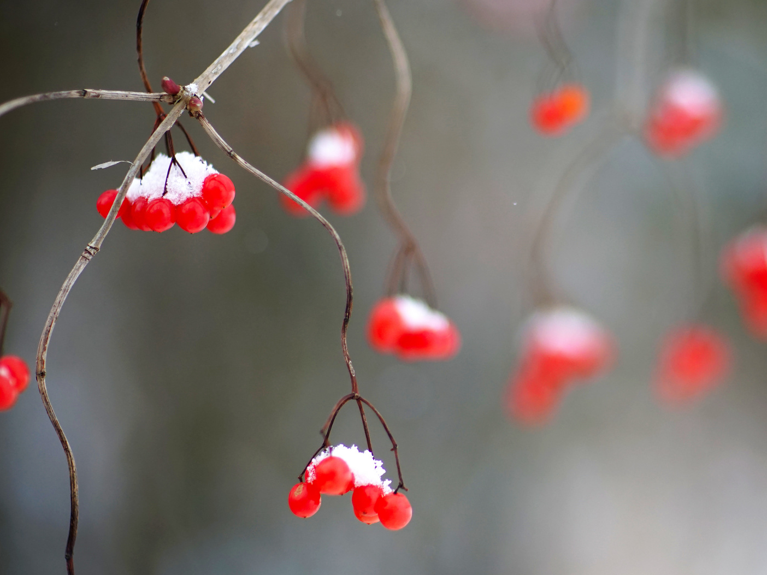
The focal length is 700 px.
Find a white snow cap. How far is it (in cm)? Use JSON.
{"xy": [173, 180], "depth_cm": 20.3}
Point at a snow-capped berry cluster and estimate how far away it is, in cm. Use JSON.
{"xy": [176, 197], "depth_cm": 19.9}
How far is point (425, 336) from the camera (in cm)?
28.0
